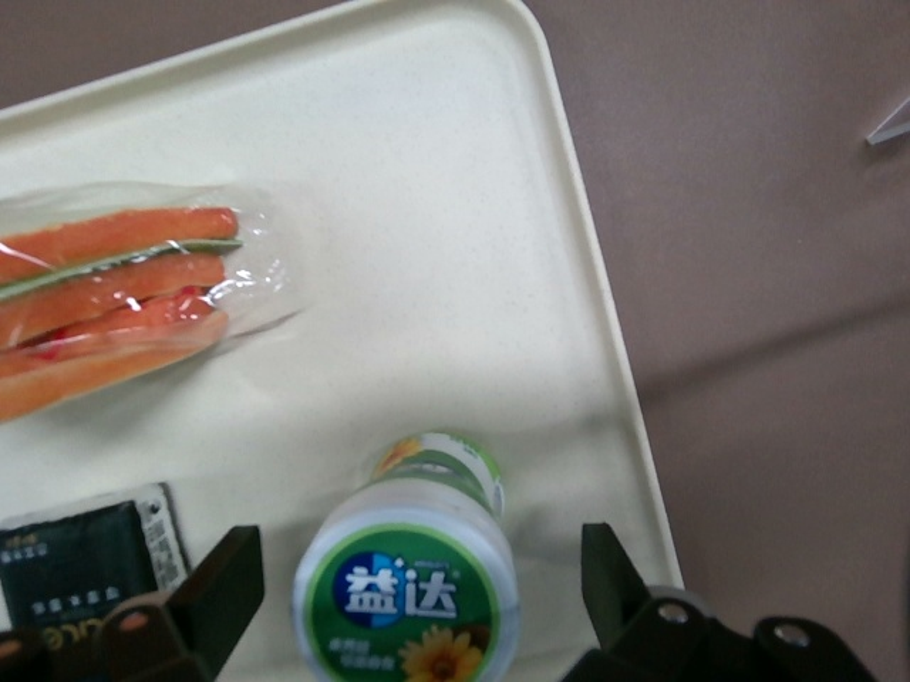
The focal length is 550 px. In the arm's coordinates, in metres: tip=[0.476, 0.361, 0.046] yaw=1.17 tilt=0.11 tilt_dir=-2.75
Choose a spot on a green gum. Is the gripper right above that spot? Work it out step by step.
Green gum: pixel (408, 570)
Where the gripper would land: (426, 529)
Error right in the image: about 0.000 m
Error up in the image: about 0.003 m
Image right, in the arm's axes = (cos(yaw), sin(yaw)) = (cos(1.17), sin(1.17)) = (0.390, 0.921)
Image up, in the arm's axes = (-sin(yaw), cos(yaw)) = (-0.921, 0.390)
Move = error right * image right + error up * image up = 0.000 * (0.390, 0.921) + 0.003 * (-0.921, 0.390) = (-0.003, 0.001) m
Goal = tip + move = (0.476, 0.361) + (-0.003, 0.001) = (0.473, 0.362) m
Distance to move = sqrt((-0.003)^2 + 0.001^2) = 0.003 m
Lined up (within 0.02 m)? 0.003 < 0.02, so yes
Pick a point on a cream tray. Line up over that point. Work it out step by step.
Cream tray: pixel (427, 213)
Where the gripper would land: (426, 529)
Error right in the image: about -0.006 m
Error up in the image: about 0.099 m
Image right, in the arm's axes = (cos(yaw), sin(yaw)) = (cos(1.17), sin(1.17)) = (0.390, 0.921)
Image up, in the arm's axes = (-sin(yaw), cos(yaw)) = (-0.921, 0.390)
Move = error right * image right + error up * image up = -0.006 * (0.390, 0.921) + 0.099 * (-0.921, 0.390) = (-0.094, 0.033) m
Goal = tip + move = (0.476, 0.361) + (-0.094, 0.033) = (0.382, 0.394) m
Distance to move = sqrt((-0.094)^2 + 0.033^2) = 0.100 m
Already lined up (within 0.02 m)? 0.100 >= 0.02, so no
